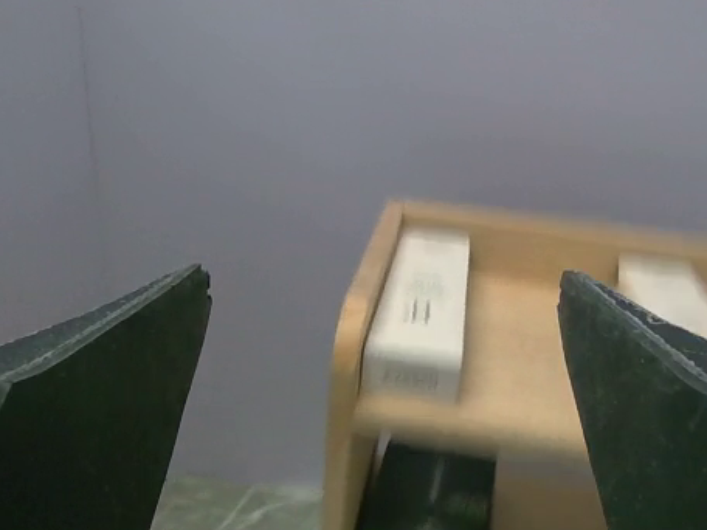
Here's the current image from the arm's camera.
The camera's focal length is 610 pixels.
sideways move needed to align with the black-green pack at column 425, row 516 (meters)? A rough figure will do.
Just about 0.02 m right.
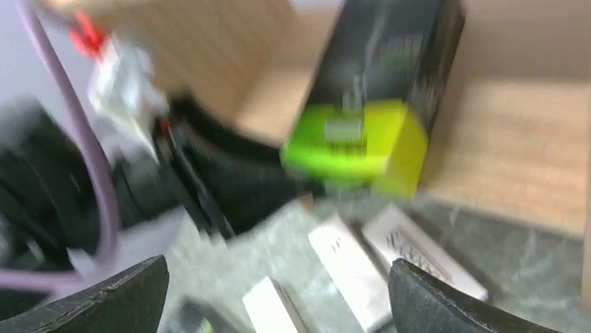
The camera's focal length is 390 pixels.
sideways move needed to align with the pack at column 380, row 93 (meters)? A rough figure will do.
Just about 0.07 m right.
